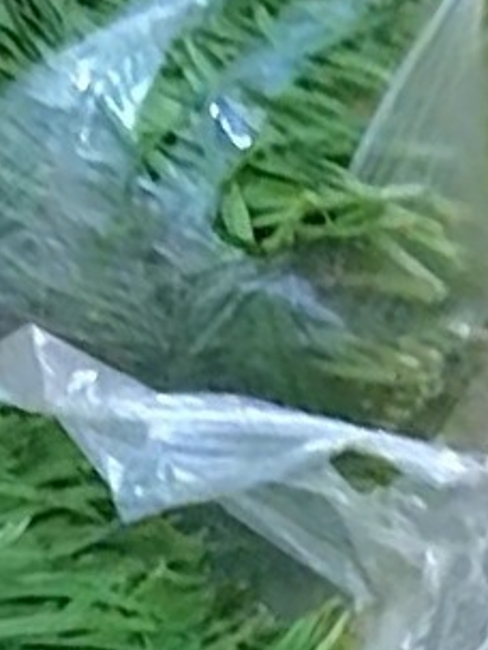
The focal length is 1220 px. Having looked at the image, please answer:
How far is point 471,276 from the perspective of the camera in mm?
741

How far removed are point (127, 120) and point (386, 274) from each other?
0.21 meters

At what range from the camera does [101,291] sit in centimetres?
82.3

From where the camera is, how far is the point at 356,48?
79.2 cm

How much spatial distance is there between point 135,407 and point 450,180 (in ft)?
0.71

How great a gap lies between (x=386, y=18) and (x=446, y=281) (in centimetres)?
18.1

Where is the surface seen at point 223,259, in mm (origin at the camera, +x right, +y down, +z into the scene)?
(-13, -38, 739)

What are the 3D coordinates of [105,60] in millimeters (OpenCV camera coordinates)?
(-92, -173, 831)

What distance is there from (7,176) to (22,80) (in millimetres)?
65

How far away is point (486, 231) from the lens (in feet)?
2.41

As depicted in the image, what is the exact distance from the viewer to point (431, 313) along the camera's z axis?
742 mm

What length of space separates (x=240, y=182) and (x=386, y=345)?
130 millimetres

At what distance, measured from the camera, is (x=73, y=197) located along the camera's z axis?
2.718 ft

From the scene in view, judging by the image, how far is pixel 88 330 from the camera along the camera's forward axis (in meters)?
0.83

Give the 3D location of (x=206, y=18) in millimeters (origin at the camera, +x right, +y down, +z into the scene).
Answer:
(-26, -198, 830)

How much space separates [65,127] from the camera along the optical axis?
833mm

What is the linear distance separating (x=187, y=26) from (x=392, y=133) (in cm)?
19.2

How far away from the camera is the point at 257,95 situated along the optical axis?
759mm
